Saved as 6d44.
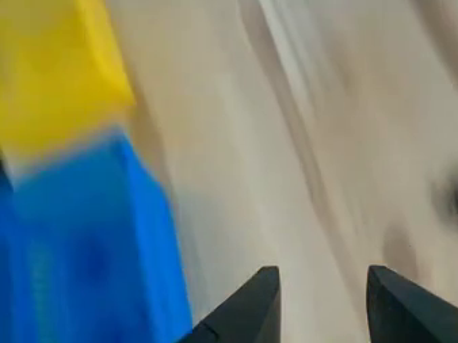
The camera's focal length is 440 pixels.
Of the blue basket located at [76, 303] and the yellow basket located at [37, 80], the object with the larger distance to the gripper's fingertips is the yellow basket.
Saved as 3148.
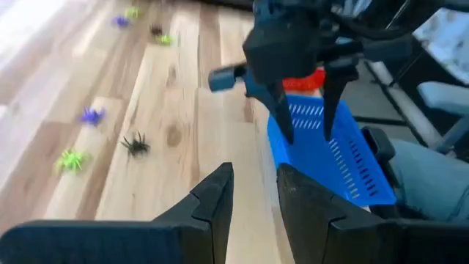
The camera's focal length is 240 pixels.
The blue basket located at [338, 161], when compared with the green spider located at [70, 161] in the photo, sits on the right.
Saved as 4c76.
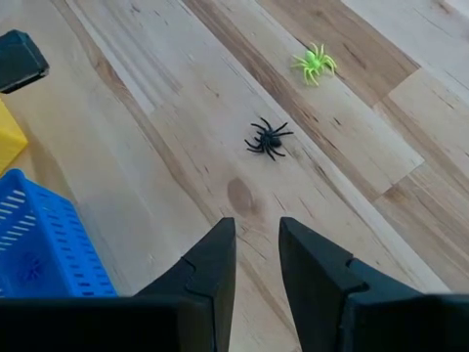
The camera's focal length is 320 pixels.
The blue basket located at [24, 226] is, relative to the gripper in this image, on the left.
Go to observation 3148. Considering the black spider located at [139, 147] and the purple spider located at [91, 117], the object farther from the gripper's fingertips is the purple spider.
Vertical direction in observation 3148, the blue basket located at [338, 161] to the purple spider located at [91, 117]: up.
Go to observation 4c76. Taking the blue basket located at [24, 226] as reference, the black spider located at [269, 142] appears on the right side in the photo.
